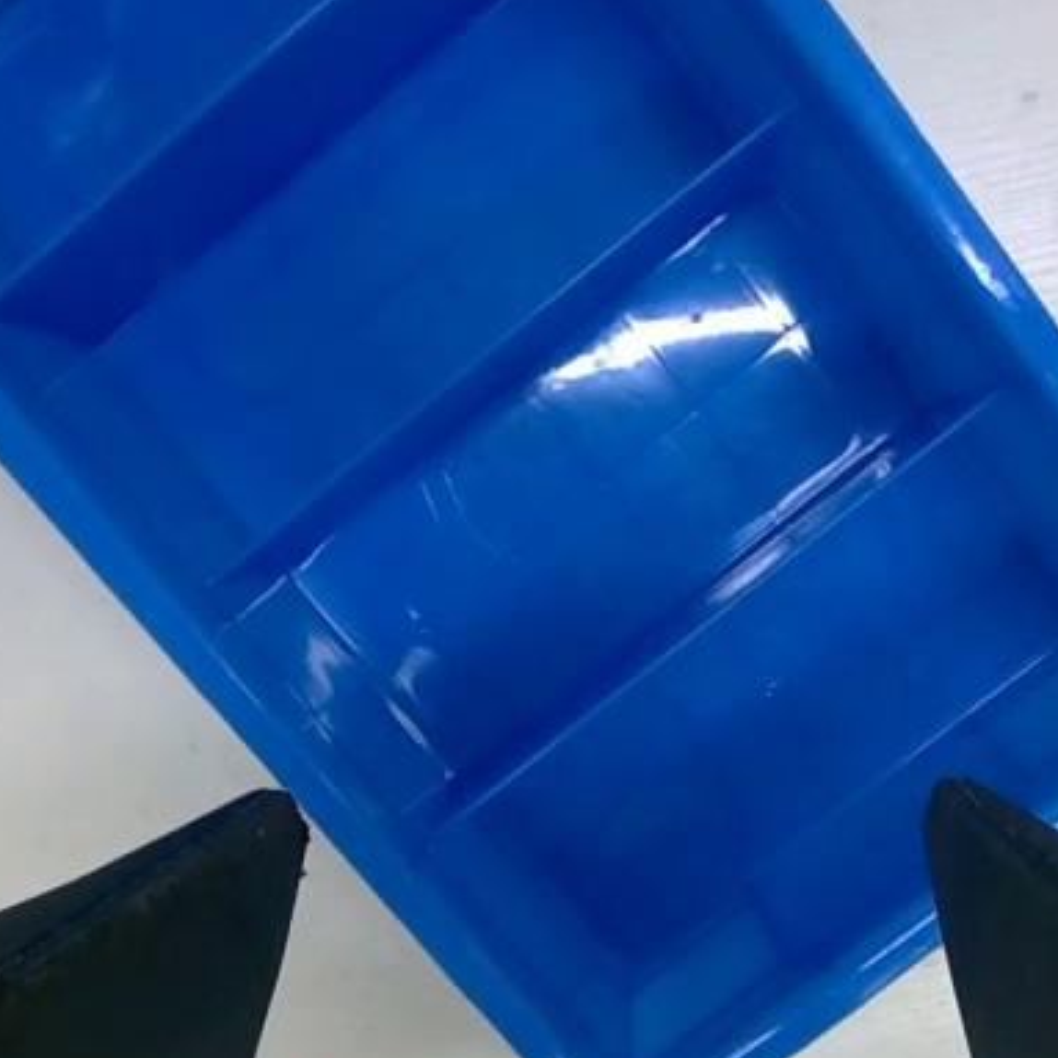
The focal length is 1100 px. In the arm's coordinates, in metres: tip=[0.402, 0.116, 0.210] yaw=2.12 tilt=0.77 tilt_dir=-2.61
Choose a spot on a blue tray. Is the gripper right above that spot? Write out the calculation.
Blue tray: at (542, 390)
Where the gripper would land: (625, 688)
Gap right in the image ~ -0.023 m
Gap up in the image ~ 0.080 m
Image right, in the arm's axes = (cos(yaw), sin(yaw)) = (cos(2.12), sin(2.12)) = (-0.522, 0.853)
Image up, in the arm's axes = (-sin(yaw), cos(yaw)) = (-0.853, -0.522)
Move = gap right * image right + gap up * image up = -0.023 * (-0.522, 0.853) + 0.080 * (-0.853, -0.522) = (-0.056, -0.061) m
Target = tip + move = (0.402, 0.116) + (-0.056, -0.061) = (0.346, 0.055) m
Distance to move = sqrt((-0.056)**2 + (-0.061)**2) = 0.083 m
Lined up (within 0.02 m)? 0.083 >= 0.02, so no
